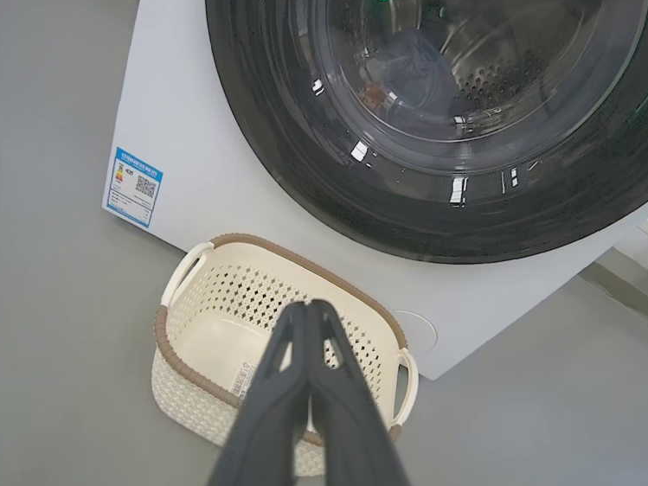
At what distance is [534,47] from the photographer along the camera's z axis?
39.0 centimetres

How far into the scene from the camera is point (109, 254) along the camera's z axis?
0.567 metres

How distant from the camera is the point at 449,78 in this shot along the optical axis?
1.406 ft

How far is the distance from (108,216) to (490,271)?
1.724 feet

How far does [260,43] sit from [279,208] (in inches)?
7.80

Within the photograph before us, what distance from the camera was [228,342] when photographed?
56.2cm

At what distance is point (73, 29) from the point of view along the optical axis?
0.882m

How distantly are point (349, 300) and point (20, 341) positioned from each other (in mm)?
376

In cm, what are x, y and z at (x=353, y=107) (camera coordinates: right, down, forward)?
(3.1, -14.3, 44.9)

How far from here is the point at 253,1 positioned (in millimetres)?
368

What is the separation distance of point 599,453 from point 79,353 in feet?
2.908

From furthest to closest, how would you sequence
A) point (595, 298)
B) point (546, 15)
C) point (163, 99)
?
point (595, 298), point (163, 99), point (546, 15)

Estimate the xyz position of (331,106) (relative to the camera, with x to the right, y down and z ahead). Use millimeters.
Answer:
(7, -141, 439)

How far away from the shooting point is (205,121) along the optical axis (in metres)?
0.472

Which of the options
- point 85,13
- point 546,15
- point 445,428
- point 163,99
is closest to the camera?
point 546,15

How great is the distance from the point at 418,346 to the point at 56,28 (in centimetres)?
94.6

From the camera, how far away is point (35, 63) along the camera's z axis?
756 mm

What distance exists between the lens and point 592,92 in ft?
1.241

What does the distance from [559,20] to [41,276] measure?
61.1 cm

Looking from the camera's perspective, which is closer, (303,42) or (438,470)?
(303,42)

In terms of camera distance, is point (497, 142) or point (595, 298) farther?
point (595, 298)

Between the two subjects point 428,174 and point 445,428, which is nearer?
point 428,174

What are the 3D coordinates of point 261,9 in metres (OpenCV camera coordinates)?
(-0.056, -0.208, 0.374)
